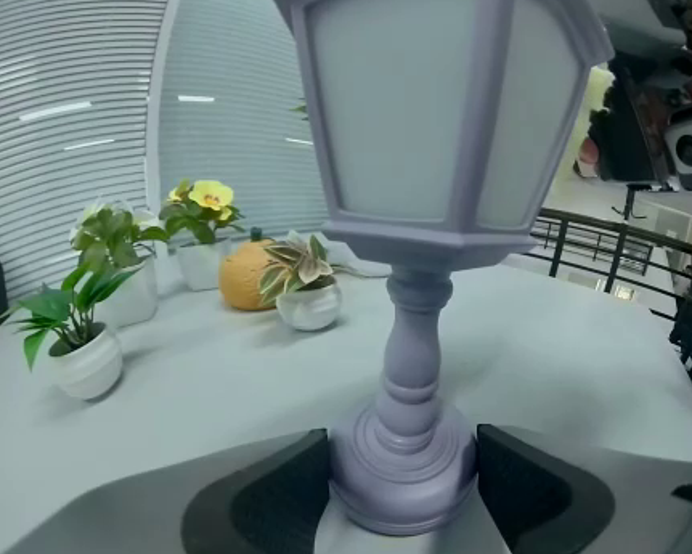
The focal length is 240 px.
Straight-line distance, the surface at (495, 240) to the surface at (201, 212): 13.9 inches.
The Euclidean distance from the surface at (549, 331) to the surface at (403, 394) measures 9.4 inches.
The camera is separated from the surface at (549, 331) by 7.8 inches.
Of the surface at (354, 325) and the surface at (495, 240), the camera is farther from the surface at (354, 325).
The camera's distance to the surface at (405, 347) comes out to 2.6 inches.
